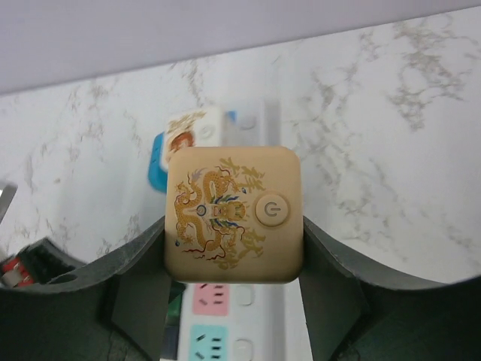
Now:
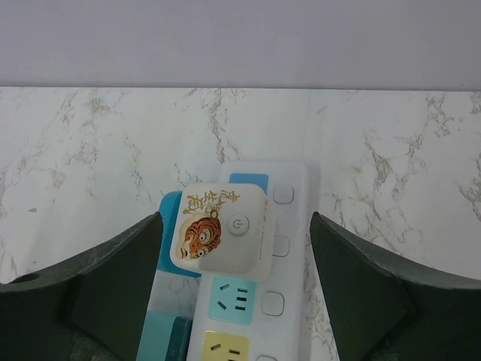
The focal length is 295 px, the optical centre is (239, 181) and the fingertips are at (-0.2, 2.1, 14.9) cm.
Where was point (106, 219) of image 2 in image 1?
[116, 176]
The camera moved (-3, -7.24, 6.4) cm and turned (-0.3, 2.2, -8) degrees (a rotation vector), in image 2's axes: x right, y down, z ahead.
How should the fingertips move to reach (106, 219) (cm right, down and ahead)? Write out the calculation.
Same point in image 1: (116, 176)
Lens distortion: small
Without the rotation = (116, 176) rotated by (0.3, -2.2, 8) degrees = (105, 156)
Disparity in y = 156 - 219 = -63 px
Pixels from centre = 156 - 181 = -25 px
Depth = (focal length · move down - pixels from centre · move ahead) / disparity = (295 · (-7.24) - (-25) · 6.4) / (-63) = (-2135.8 - (-160)) / (-63) = -1975.8 / (-63) = 31.4 cm
Right of the camera ≈ -14.3 cm
Down from the camera ≈ 4.2 cm
From the fingertips = (right, down, depth) - fingertips = (-14.3, 4.2, 31.4) - (-0.2, 2.1, 14.9) = (-14.1, 2.1, 16.5) cm
Between the fingers? no
